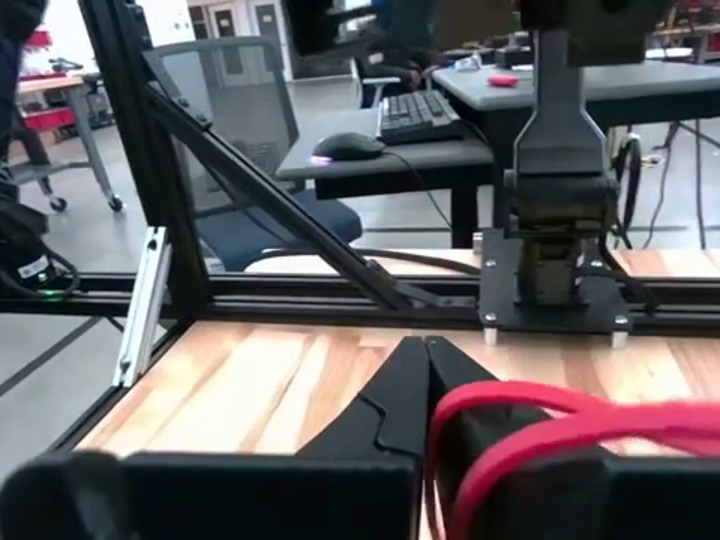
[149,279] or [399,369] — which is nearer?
[399,369]

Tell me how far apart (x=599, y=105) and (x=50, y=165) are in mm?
3916

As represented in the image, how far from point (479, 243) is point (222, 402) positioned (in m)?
0.349

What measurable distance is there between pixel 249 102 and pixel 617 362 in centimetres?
171.7

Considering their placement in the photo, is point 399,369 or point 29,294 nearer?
point 399,369

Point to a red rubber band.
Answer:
[603,417]

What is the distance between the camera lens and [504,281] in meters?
0.473

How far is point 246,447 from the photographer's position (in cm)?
35.3

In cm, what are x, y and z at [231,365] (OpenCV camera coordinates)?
(-11.6, 8.7, 44.8)

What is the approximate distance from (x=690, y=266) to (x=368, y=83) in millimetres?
3121

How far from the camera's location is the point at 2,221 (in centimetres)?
55.3

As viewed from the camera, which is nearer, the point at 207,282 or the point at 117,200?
the point at 207,282

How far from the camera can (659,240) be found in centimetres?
252.1

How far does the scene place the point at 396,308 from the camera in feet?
1.519

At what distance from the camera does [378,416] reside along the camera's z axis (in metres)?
0.067

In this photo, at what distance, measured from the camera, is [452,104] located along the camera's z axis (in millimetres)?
998

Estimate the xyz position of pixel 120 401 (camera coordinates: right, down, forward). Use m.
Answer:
(-0.203, 0.112, 0.420)

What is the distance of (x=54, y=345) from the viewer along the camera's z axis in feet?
7.072
